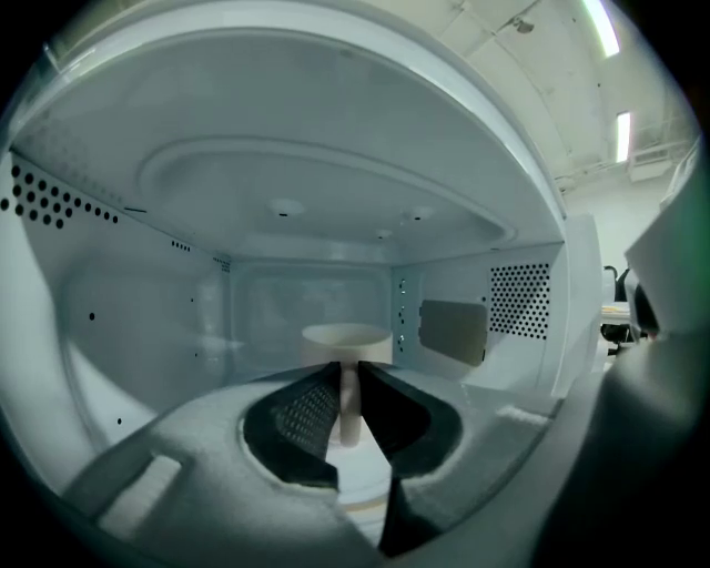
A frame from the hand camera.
- distance camera the spot at (250, 320)
- 0.237 meters
- Looking at this photo, is the spot at (233, 334) farther from the camera than the spot at (459, 283)?
- Yes
- The spot at (208, 320) and the spot at (270, 290): distance?
- 0.101 meters
- What's the length of the vector from the spot at (459, 283) to the spot at (458, 288)?
- 0.007 meters
- Tell me how far into the scene the spot at (245, 332) sits, measured from the camera.
- 0.233 meters
- State how much farther from the camera the spot at (270, 290) is than the spot at (208, 320).
- 0.072 meters
- What's the distance between the spot at (245, 332) and the spot at (233, 334)?
- 0.020 meters
